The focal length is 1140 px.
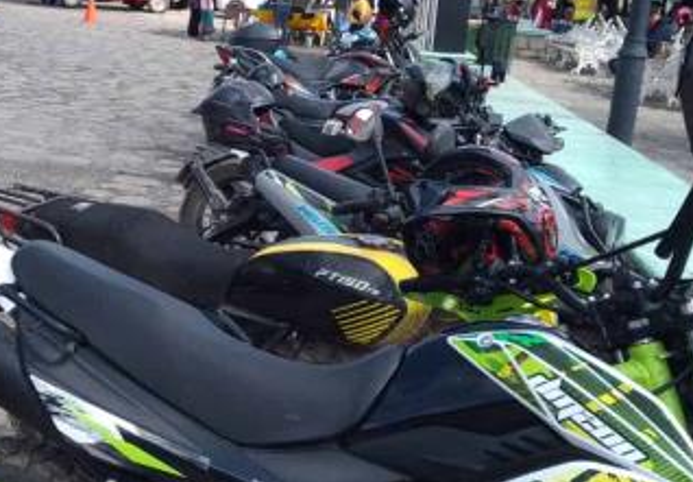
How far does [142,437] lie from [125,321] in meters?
0.24

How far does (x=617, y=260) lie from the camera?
2.69m

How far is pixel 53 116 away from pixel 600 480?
30.4 ft

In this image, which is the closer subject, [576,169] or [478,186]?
[478,186]

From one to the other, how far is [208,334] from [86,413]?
29 centimetres

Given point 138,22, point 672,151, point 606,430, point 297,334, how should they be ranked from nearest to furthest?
point 606,430 < point 297,334 < point 672,151 < point 138,22

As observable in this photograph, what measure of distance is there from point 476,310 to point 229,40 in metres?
6.18

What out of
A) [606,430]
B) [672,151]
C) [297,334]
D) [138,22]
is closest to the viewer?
[606,430]

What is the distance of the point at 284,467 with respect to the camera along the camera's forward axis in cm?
216

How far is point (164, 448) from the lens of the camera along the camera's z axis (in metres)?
2.17

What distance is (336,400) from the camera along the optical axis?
2191mm

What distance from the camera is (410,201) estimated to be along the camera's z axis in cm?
406

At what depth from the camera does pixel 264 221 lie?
4706mm

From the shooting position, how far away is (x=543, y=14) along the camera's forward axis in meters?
31.3

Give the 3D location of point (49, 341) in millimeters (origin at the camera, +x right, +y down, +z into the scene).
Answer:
(-610, 207, 2295)

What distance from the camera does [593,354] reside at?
7.44 ft

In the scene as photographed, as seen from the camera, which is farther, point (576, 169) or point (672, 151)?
point (672, 151)

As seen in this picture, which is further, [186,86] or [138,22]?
[138,22]

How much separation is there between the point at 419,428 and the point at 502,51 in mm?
9980

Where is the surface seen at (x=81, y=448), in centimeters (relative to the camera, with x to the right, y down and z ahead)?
(-52, 40, 220)

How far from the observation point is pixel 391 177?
551 centimetres

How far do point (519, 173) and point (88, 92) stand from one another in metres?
9.52

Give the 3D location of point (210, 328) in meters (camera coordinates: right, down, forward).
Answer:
(-0.28, 0.18, 2.33)
